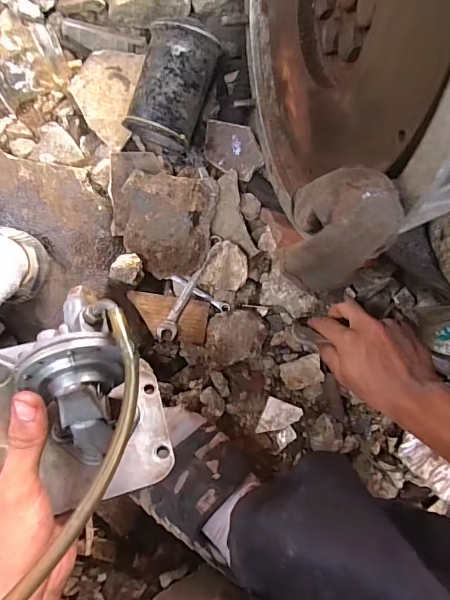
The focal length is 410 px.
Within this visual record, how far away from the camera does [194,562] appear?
505 mm

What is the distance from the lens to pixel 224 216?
0.497 m

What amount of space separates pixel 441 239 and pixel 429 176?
255 millimetres

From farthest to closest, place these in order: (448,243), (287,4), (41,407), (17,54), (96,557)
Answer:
(96,557) → (17,54) → (448,243) → (287,4) → (41,407)

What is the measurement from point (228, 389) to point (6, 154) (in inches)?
15.19

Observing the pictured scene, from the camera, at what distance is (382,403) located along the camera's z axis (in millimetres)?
411

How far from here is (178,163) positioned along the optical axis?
0.515 meters

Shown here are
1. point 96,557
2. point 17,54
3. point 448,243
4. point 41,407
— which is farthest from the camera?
point 96,557

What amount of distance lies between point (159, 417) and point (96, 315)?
10.2cm

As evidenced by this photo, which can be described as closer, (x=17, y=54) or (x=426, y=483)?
(x=17, y=54)

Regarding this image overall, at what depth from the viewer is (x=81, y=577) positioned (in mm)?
497

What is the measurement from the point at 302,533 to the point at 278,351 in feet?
0.961

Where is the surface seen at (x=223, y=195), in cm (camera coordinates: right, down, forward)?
(-0.2, -12.6, 49.0)

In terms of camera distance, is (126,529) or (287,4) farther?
(126,529)

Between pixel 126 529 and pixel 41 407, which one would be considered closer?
pixel 41 407

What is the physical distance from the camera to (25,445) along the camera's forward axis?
0.245m

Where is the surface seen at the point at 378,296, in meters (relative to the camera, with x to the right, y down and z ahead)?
(0.191, -0.004, 0.512)

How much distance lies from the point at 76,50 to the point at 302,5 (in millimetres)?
310

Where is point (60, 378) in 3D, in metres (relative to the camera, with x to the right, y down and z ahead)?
(-0.104, 0.049, 0.260)

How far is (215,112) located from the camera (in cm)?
50.6

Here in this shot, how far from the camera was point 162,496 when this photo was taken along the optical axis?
430 millimetres

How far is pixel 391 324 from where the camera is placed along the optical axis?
1.381 feet

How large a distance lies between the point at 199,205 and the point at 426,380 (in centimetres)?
30.3
